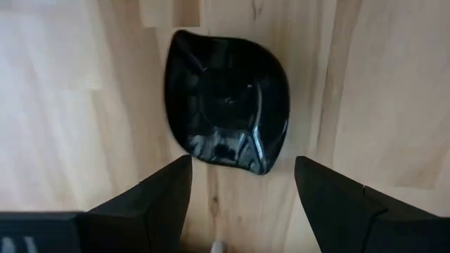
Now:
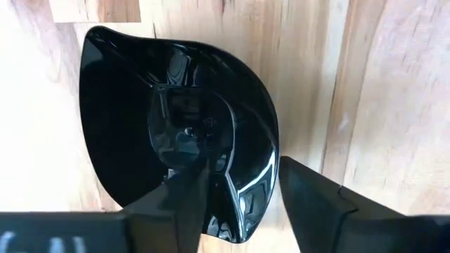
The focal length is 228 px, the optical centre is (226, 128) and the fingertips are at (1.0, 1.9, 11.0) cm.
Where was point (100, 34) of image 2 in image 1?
[179, 34]
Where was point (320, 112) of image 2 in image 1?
[318, 82]
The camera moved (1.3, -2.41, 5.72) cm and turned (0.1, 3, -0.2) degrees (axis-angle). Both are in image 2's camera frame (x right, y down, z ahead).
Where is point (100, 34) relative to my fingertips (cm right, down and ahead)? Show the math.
Same point in image 1: (179, 34)
Lens distortion: small
Without the rotation = (179, 34) rotated by (-0.1, -3, 0.2) degrees = (167, 33)
Disparity in x = 167 - 100 = 67 px
Pixels from centre = 167 - 226 = -59 px
Depth = (focal length * move right - pixels from centre * move ahead) / disparity = (228 * 1.3 - (-59) * 5.72) / 67 = (296.4 - (-337.48)) / 67 = 633.88 / 67 = 9.5 cm
Right of the camera = (x - centre x) * depth / focal length = (100 - 226) * 9.5 / 228 = -5.2 cm
Down from the camera = (y - centre y) * depth / focal length = (34 - 128) * 9.5 / 228 = -3.9 cm
From the fingertips = (right, down, depth) - fingertips = (-5.2, -3.9, 9.5) - (1.0, 1.9, 11.0) = (-6.2, -5.8, -1.5) cm
Would closing now pinch that exact spot? no
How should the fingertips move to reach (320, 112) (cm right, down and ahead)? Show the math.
Same point in image 1: (318, 82)
Lens distortion: small
Without the rotation = (318, 82) rotated by (-0.1, -3, 0.2) degrees = (305, 84)
Disparity in y = 84 - 112 = -28 px
Pixels from centre = 84 - 128 = -44 px
Depth = (focal length * move down - pixels from centre * move ahead) / disparity = (228 * (-2.41) - (-44) * 5.72) / (-28) = (-549.48 - (-251.68)) / (-28) = -297.8 / (-28) = 10.6 cm
Right of the camera = (x - centre x) * depth / focal length = (320 - 226) * 10.6 / 228 = 4.4 cm
Down from the camera = (y - centre y) * depth / focal length = (112 - 128) * 10.6 / 228 = -0.7 cm
From the fingertips = (right, down, depth) - fingertips = (4.4, -0.7, 10.6) - (1.0, 1.9, 11.0) = (3.4, -2.6, -0.4) cm
Would closing now pinch that exact spot? no
